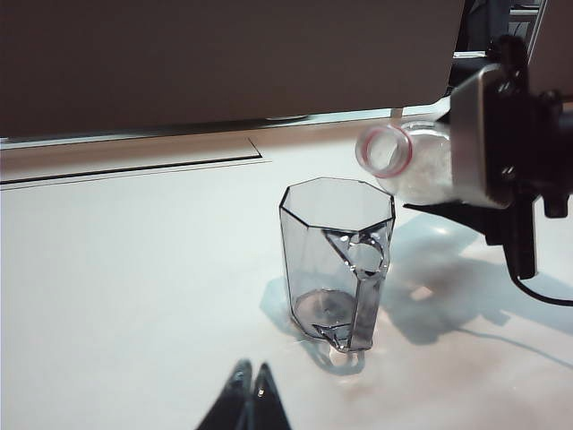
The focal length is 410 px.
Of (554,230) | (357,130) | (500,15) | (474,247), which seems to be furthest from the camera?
(500,15)

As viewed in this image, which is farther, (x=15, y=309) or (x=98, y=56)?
(x=98, y=56)

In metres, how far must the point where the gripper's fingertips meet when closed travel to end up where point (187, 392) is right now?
0.197

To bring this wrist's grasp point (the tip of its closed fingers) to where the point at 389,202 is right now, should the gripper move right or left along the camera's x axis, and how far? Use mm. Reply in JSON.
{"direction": "right", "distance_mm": 76}

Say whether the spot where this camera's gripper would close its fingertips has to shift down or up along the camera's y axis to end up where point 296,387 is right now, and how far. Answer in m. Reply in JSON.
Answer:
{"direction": "down", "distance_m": 0.076}

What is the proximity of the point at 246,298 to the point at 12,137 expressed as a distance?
54.0 cm

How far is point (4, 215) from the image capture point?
45.8cm

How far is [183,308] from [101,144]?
0.430 metres

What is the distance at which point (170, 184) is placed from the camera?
535 mm

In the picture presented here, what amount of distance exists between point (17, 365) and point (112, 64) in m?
0.464

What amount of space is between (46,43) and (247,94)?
0.294 meters

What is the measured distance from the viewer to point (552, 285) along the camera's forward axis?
36.8cm

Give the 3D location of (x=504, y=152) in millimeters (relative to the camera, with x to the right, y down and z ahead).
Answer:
(122, -37, 236)

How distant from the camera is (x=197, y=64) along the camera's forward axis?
0.638 m

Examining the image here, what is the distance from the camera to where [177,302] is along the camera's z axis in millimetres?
340

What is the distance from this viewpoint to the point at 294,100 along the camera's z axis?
719mm

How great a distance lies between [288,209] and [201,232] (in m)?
0.178

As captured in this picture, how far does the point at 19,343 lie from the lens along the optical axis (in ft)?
0.983

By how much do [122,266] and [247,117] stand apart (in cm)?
40.4

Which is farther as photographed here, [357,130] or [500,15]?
[500,15]

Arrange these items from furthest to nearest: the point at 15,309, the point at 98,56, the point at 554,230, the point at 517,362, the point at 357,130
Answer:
the point at 357,130 > the point at 98,56 > the point at 554,230 > the point at 15,309 > the point at 517,362

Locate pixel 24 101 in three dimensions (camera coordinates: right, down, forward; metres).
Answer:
(-0.393, -0.167, 0.594)

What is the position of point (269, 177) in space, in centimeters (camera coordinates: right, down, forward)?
(-3.4, -5.3, 55.7)

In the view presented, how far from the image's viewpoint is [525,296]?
354 millimetres

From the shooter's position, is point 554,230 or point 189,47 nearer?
point 554,230

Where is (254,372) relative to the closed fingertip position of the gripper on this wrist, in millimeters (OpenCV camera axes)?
(-18, 70, 186)

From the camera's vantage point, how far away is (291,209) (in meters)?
0.293
